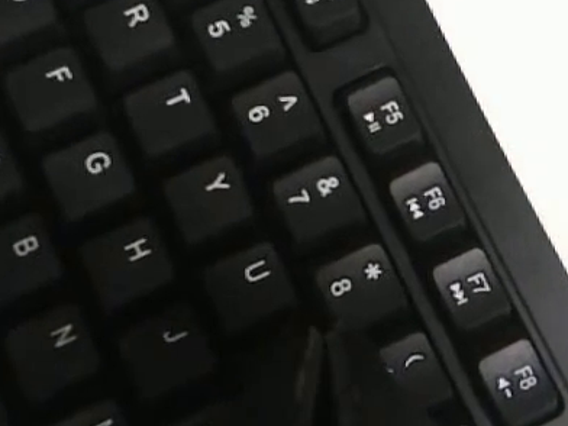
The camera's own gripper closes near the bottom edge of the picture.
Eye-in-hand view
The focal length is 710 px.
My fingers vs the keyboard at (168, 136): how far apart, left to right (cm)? 3.0 cm to the left.
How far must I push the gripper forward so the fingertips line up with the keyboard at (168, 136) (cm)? 3.6 cm.
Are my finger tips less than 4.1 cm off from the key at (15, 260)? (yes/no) No.
